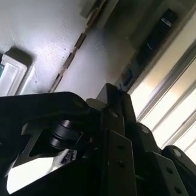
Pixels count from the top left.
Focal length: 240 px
Question: I'd like to know which is nearer the camera: the ram at (x=154, y=35) or pixel (x=23, y=158). Answer in a sentence.
Answer: That's pixel (x=23, y=158).

Question: please estimate depth for pixel (x=50, y=109)
Give it in cm. Tell me briefly.
Answer: 9.7 centimetres or so.

Question: Kindly provide the distance between pixel (x=51, y=90) and the ram at (x=154, y=35). Give it in cm. Answer in a sentence.
Answer: I get 8.2 centimetres.

Question: Assess if pixel (x=121, y=175) is at a larger distance from the camera than pixel (x=51, y=90). True or false?
Answer: False

Question: From where this photo was taken, how far away is pixel (x=9, y=74)? Give it in cm. Tell me briefly.
Answer: Depth: 16.5 centimetres.

